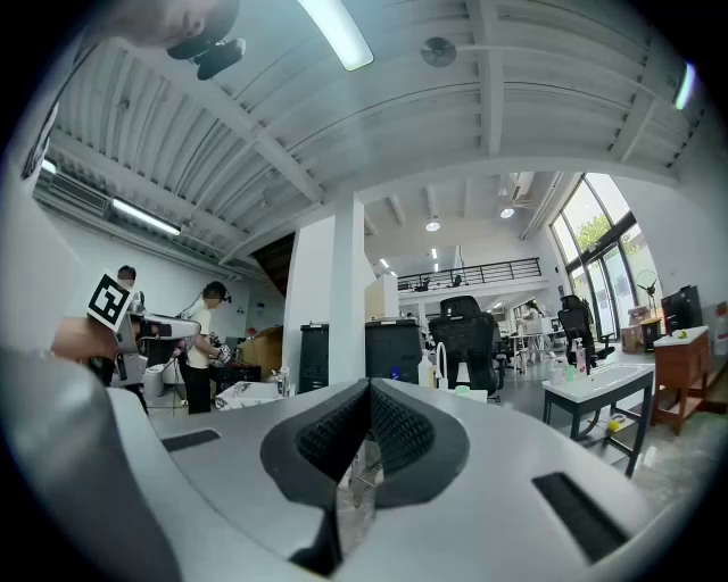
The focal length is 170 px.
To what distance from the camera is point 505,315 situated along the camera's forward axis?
224.04 inches

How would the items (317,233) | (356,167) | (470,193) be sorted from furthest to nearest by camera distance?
(470,193), (317,233), (356,167)

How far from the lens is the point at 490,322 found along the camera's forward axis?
1103mm

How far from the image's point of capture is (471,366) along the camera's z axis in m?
1.16

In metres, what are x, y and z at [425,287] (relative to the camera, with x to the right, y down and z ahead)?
(2.311, -0.248, 6.654)

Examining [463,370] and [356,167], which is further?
[356,167]

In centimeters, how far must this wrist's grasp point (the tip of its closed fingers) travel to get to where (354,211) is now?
173.8

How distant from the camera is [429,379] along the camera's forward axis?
0.99 metres

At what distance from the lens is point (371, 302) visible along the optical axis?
2964mm

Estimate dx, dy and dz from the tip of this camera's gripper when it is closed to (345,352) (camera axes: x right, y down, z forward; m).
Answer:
(-0.169, 0.407, 1.169)

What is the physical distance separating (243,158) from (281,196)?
66.8cm

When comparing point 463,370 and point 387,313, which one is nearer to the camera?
point 463,370

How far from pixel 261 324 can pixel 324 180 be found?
3.77 m

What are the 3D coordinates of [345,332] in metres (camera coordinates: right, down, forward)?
(-0.178, 0.308, 1.316)

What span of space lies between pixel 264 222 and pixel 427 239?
20.276ft

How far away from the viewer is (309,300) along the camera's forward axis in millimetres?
2198

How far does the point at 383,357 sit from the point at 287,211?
2.16 m

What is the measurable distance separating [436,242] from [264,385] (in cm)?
716.7

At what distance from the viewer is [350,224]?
156.4 centimetres

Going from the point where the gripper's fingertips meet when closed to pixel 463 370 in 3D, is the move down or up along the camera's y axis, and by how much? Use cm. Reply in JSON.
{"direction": "down", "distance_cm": 54.6}

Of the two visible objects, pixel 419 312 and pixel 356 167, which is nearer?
pixel 356 167

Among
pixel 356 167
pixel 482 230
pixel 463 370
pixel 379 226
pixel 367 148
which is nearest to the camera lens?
pixel 463 370

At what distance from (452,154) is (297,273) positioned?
222.9 centimetres

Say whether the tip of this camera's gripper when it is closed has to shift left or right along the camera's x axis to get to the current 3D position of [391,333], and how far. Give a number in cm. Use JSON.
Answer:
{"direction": "right", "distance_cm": 21.7}

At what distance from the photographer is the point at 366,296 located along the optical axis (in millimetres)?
3146

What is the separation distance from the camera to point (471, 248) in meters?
6.25

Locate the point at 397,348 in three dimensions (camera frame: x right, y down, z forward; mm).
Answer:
(256, 479, 1440)
